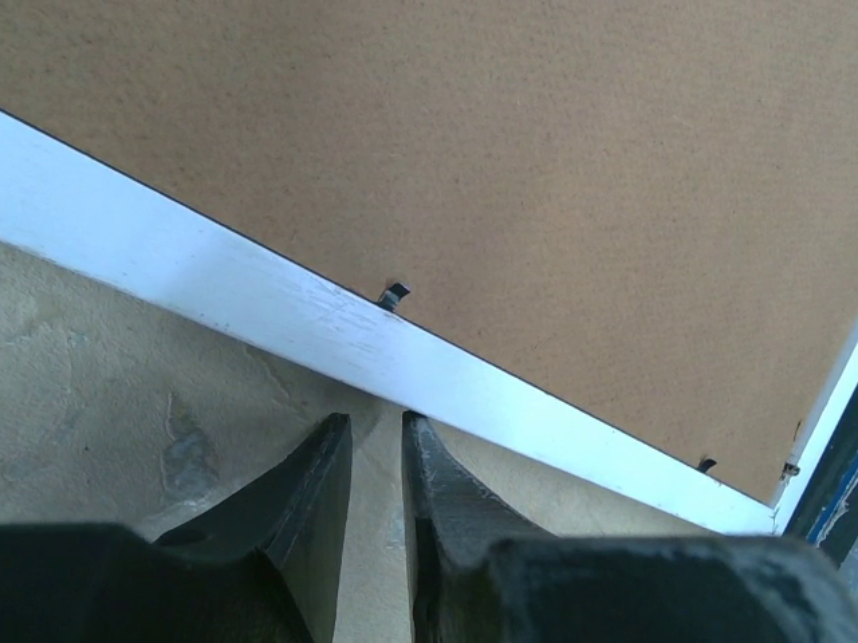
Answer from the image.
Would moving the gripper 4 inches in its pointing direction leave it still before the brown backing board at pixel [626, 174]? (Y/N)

N

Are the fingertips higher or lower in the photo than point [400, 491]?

higher

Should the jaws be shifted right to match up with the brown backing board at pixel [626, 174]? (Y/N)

Y

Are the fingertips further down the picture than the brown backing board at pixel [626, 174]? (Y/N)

Y

